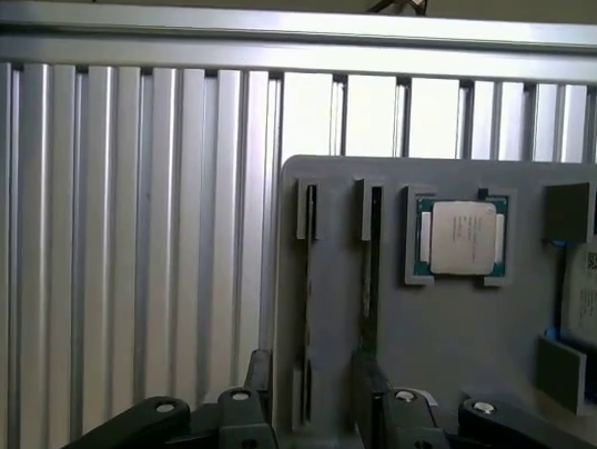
- Can you estimate how far the processor located at x=464, y=238 is from the holder tray located at x=458, y=341?
A) 0.066 metres
B) 0.015 metres
C) 0.031 metres
- A
- What is the distance between the ram located at x=307, y=285 and point x=569, y=358, measured point to point?
A) 0.266 metres
B) 0.150 metres
- B
- how far point x=33, y=86 from the bench located at x=91, y=240
A) 0.031 metres
B) 0.057 metres
C) 0.102 metres
- C
- How far does the processor located at x=464, y=238 lie from the point of view of this shot?
A) 0.255 metres
B) 0.130 metres
C) 0.182 metres
D) 0.358 metres
- A
- Please compute the straight-line distance between point x=528, y=381 and point x=583, y=282.
A) 0.045 metres
B) 0.071 metres
- B
- 0.49 metres: is the holder tray located at x=458, y=341 farther than that from the camera?
A) No
B) Yes
- A
